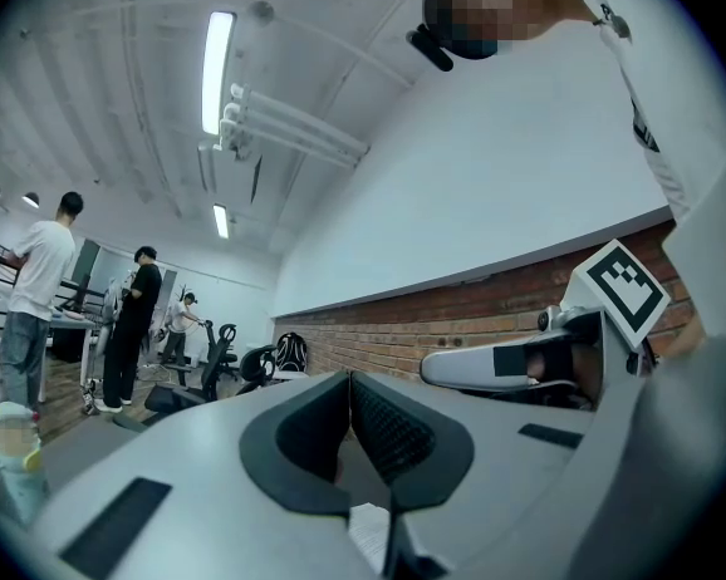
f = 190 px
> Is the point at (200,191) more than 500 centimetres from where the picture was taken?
no
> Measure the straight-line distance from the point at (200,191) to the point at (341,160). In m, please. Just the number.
3.227
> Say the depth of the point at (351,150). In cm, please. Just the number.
157.5
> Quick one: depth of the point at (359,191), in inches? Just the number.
58.9
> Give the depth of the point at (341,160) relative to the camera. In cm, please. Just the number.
163.8
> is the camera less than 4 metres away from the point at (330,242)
yes
